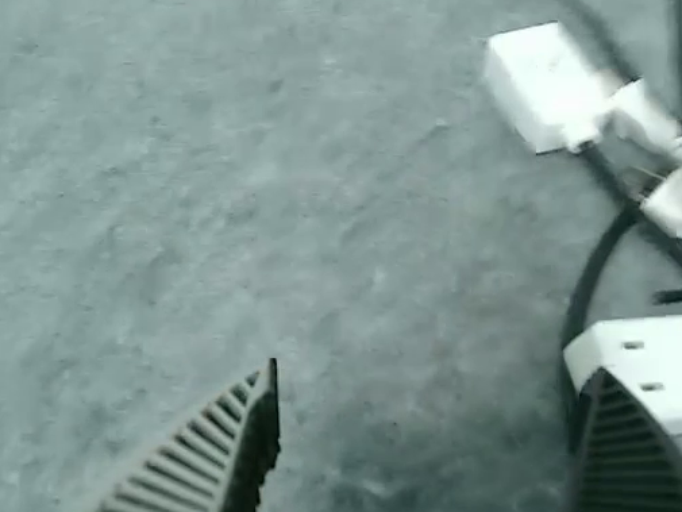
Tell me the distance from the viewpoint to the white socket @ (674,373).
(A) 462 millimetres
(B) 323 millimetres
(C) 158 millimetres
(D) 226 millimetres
(C) 158 millimetres
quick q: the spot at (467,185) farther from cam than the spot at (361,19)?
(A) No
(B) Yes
(A) No
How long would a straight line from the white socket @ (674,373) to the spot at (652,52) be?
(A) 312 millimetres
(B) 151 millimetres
(B) 151 millimetres
